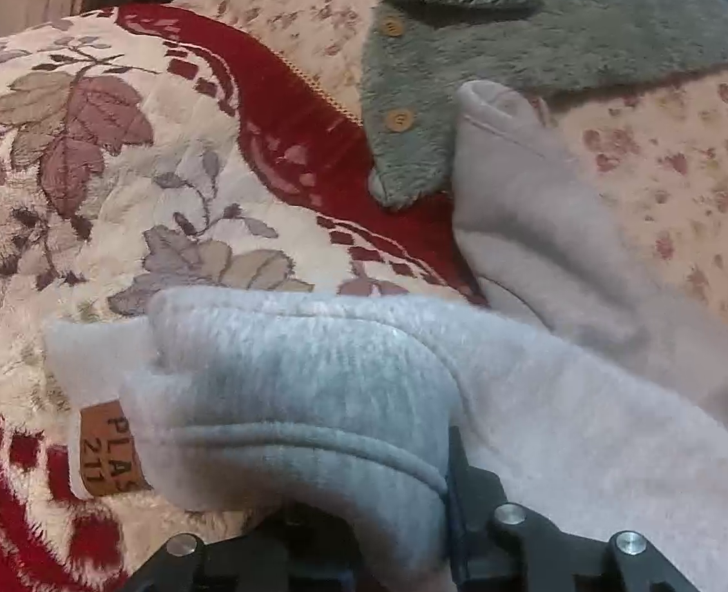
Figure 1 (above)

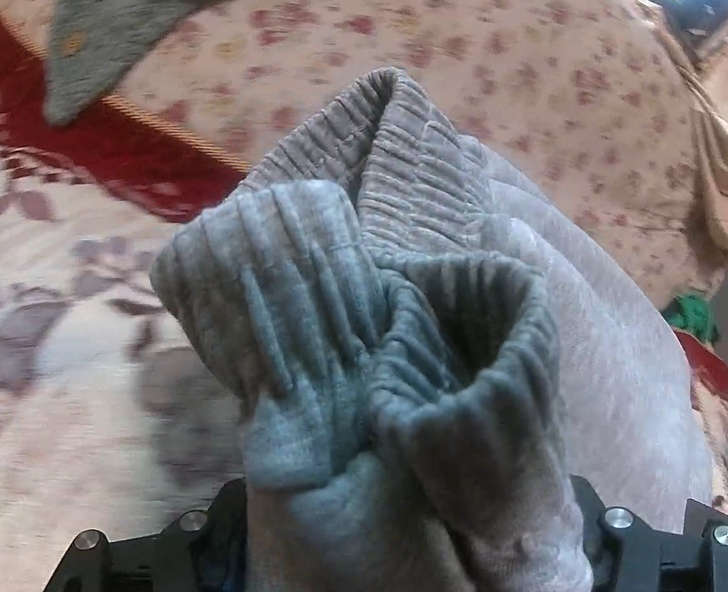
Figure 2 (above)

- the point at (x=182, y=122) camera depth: 35.4 cm
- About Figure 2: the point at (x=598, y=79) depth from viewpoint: 43.1 cm
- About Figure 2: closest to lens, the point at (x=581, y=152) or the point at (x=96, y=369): The point at (x=96, y=369)
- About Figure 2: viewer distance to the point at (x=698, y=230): 57.4 cm
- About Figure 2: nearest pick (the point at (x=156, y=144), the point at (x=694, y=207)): The point at (x=156, y=144)
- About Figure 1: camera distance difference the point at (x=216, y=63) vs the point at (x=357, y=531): 26.0 cm
